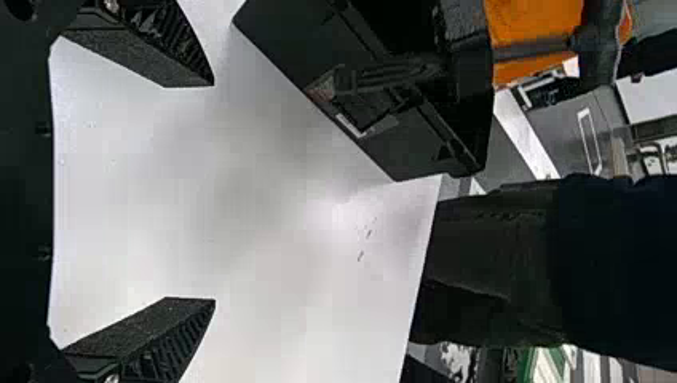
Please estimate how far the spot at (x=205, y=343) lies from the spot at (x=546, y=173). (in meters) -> 4.172 meters
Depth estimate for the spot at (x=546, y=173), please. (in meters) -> 3.759 meters
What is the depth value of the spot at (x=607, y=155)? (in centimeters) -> 631.9 centimeters
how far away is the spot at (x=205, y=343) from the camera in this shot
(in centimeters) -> 32.0 centimeters
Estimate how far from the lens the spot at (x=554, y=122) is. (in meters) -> 4.413 meters
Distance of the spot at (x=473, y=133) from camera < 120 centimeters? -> yes
